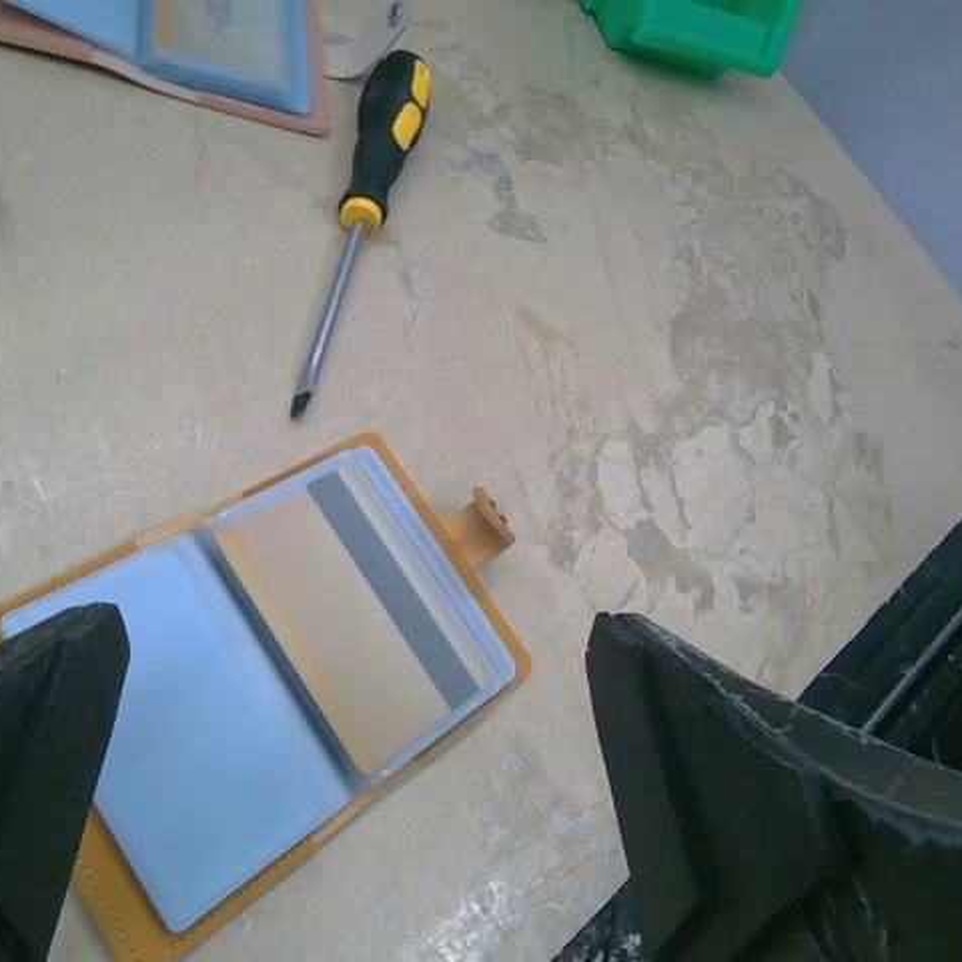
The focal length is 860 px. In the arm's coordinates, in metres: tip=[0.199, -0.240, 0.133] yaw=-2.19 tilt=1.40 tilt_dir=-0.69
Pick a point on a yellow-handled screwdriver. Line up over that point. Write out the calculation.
Yellow-handled screwdriver: at (395, 89)
Going straight down, the gripper lands at: (205, 768)
Gap right in the picture ≈ 0.043 m
Gap up in the picture ≈ 0.286 m
Picture right, in the arm's axes = (cos(yaw), sin(yaw)) = (cos(-2.19), sin(-2.19)) = (-0.580, -0.814)
Picture up, in the arm's axes = (-sin(yaw), cos(yaw)) = (0.814, -0.580)
Move = gap right · picture right + gap up · picture up = 0.043 · (-0.580, -0.814) + 0.286 · (0.814, -0.580) = (0.208, -0.201) m
Goal = tip + move = (0.199, -0.240) + (0.208, -0.201) = (0.407, -0.441) m
Distance to move = √(0.208² + (-0.201)²) = 0.289 m
Lined up before moving (within 0.02 m)? 0.289 ≥ 0.02, so no
